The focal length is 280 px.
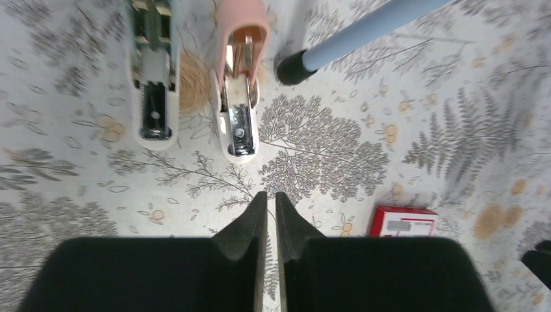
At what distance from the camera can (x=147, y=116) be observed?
0.17 m

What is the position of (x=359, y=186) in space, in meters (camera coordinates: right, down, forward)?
(0.074, 0.025, 0.251)

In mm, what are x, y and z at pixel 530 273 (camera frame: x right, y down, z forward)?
(356, 161, 388)

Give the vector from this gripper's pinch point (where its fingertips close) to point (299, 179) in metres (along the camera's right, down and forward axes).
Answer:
(0.020, -0.002, 0.080)

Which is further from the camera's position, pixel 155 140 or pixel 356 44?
pixel 155 140

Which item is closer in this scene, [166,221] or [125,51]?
[125,51]

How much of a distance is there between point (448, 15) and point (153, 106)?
249mm

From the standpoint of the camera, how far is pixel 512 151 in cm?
30.9

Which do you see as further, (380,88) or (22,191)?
(380,88)

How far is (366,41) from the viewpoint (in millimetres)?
148

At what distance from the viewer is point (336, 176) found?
241mm

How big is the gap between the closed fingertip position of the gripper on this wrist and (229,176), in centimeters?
6.9

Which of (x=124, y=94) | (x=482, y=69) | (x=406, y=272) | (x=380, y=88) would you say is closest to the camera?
(x=406, y=272)

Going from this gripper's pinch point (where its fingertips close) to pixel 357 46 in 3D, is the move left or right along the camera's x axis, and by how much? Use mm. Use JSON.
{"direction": "right", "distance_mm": 46}

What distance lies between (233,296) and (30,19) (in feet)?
0.63

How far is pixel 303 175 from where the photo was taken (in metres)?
0.23

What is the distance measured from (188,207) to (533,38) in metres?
0.36

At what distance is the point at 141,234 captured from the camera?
0.20m

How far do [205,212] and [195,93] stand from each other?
88 millimetres

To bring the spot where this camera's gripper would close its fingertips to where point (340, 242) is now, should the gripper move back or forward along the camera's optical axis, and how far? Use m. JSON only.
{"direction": "back", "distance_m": 0.116}

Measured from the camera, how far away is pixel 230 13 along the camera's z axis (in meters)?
0.12

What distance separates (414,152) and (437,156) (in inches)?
1.21

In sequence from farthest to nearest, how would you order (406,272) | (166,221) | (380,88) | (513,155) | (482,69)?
(513,155) > (482,69) > (380,88) > (166,221) > (406,272)

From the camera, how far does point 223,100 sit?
0.574ft

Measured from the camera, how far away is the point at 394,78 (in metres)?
0.23

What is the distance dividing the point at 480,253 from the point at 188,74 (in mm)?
386

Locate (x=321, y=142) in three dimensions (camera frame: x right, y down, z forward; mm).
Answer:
(36, -14, 227)
